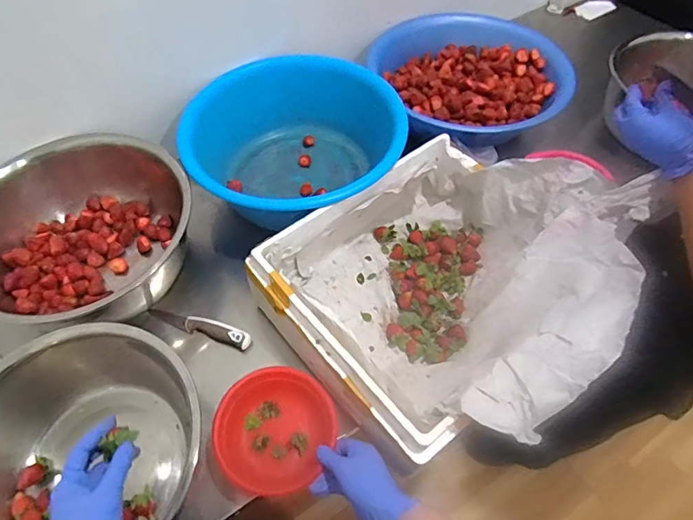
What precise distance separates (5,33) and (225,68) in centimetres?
58.5

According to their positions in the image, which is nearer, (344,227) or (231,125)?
(344,227)

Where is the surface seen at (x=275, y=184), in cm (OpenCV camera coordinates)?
(-14.7, -15.4, 90.6)

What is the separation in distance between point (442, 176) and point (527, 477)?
2.916ft

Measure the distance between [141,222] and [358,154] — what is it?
1.453ft

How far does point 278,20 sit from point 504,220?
97.0 cm

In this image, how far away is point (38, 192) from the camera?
0.703 m

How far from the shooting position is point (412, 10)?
1.354 metres

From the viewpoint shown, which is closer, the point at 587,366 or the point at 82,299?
the point at 587,366

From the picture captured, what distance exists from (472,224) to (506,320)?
0.236 m

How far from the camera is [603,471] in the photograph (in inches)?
51.53

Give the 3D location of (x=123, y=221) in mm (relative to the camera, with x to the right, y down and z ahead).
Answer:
(-415, -71, 799)

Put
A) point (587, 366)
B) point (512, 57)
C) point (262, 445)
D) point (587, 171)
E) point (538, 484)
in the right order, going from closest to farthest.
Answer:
1. point (587, 366)
2. point (262, 445)
3. point (587, 171)
4. point (512, 57)
5. point (538, 484)

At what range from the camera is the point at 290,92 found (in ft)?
2.957

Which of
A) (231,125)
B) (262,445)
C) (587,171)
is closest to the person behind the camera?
(262,445)

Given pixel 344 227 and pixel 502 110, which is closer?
pixel 344 227

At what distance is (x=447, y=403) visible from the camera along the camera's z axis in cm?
53.7

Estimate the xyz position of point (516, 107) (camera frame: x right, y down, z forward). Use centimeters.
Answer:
(33.3, -30.2, 91.3)

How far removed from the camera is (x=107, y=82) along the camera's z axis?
1200 mm

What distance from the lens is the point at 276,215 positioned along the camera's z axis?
0.745 m

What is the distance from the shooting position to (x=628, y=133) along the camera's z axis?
63.4 cm

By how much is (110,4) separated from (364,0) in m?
0.710

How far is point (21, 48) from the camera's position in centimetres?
103.6
